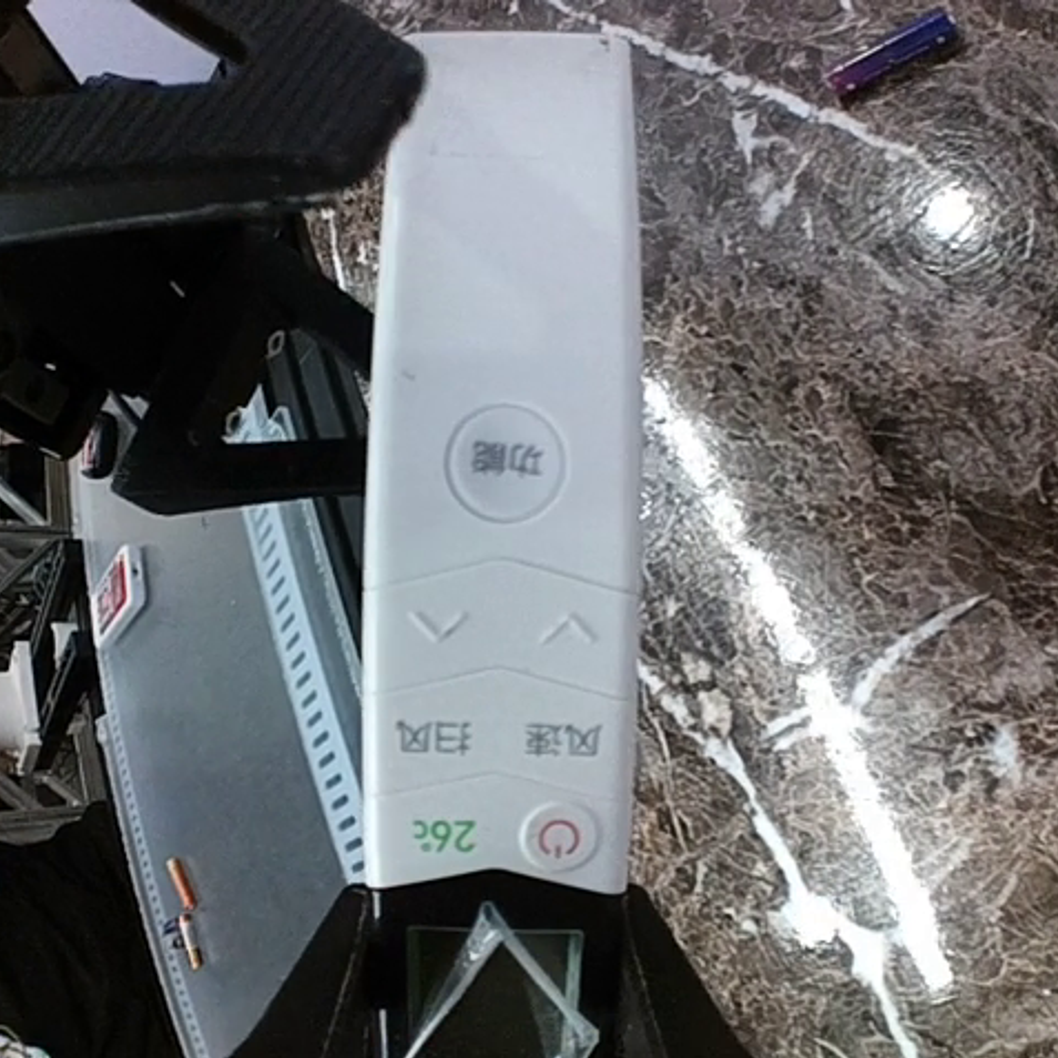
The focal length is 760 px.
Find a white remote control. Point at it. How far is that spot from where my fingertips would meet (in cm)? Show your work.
Where the fingertips would meet: at (493, 919), depth ≈ 9.4 cm
White remote control: at (504, 404), depth ≈ 7.6 cm
Forward = object depth - fingertip depth = 7.6 - 9.4 = -1.8 cm
Right of the fingertips ≈ 0.1 cm
Down from the fingertips ≈ -6.5 cm
Total distance = √(forward² + right² + down²) = √((-1.8)² + 0.1² + (-6.5)²) = 6.7 cm
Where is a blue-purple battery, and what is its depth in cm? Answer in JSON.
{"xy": [934, 34], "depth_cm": 15.2}
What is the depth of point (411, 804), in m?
0.07
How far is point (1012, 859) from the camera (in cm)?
14.3
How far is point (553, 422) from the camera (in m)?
0.07
